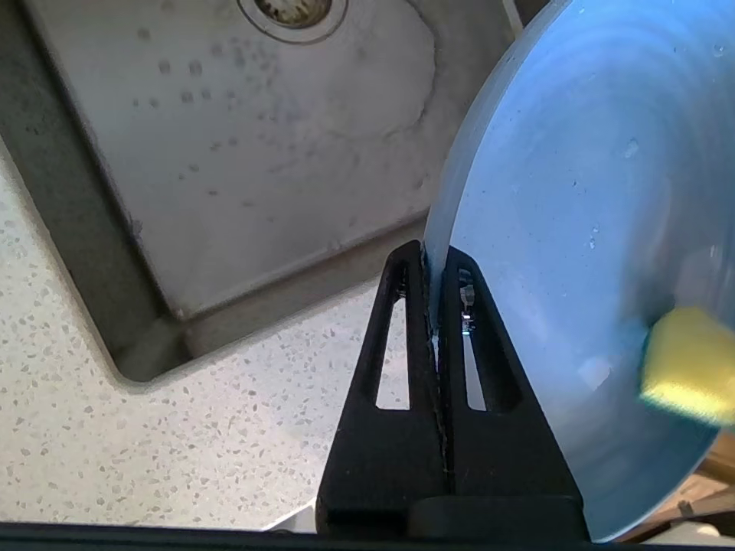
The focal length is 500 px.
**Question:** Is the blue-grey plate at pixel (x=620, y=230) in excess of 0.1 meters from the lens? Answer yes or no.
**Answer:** Yes.

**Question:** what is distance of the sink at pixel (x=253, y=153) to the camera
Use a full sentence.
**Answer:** The sink at pixel (x=253, y=153) lies at roughly 0.500 meters from the camera.

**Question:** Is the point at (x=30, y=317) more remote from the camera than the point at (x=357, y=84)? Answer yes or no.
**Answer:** No.

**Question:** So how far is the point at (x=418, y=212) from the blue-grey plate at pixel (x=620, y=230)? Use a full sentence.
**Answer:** The distance separating the point at (x=418, y=212) and the blue-grey plate at pixel (x=620, y=230) is roughly 0.340 meters.

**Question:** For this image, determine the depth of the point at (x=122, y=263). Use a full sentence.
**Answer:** Along the camera's viewing axis, the point at (x=122, y=263) is 0.409 meters out.

